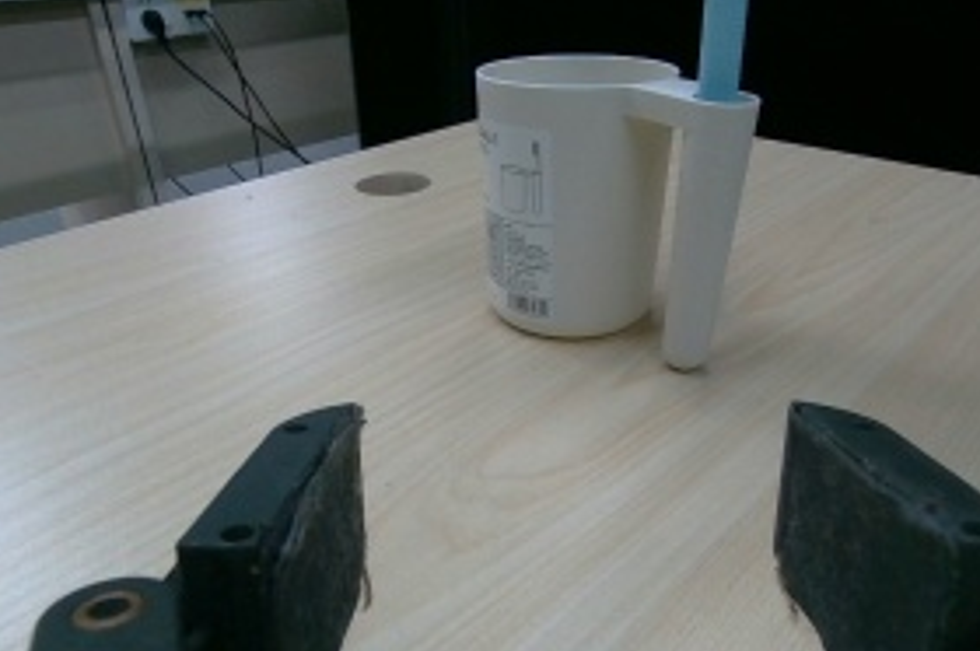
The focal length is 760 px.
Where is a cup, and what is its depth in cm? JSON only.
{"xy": [582, 113], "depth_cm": 25.3}
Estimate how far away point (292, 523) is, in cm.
7.4
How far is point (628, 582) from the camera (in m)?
0.20
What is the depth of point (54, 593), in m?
0.20
